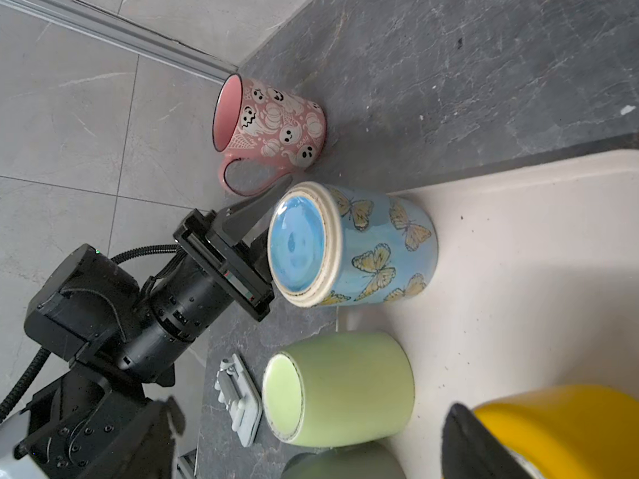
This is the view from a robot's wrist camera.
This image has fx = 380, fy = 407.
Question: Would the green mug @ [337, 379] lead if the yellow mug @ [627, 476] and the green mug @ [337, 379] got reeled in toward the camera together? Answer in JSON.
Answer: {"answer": "no"}

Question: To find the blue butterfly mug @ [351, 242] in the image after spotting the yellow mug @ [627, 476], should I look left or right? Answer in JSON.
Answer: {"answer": "left"}

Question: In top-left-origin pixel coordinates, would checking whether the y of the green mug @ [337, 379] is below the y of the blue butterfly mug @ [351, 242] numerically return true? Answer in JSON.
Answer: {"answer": "no"}

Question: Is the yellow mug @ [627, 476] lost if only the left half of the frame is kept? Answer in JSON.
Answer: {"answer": "yes"}

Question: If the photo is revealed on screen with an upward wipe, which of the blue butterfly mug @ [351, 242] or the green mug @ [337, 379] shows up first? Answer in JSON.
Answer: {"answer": "the green mug"}

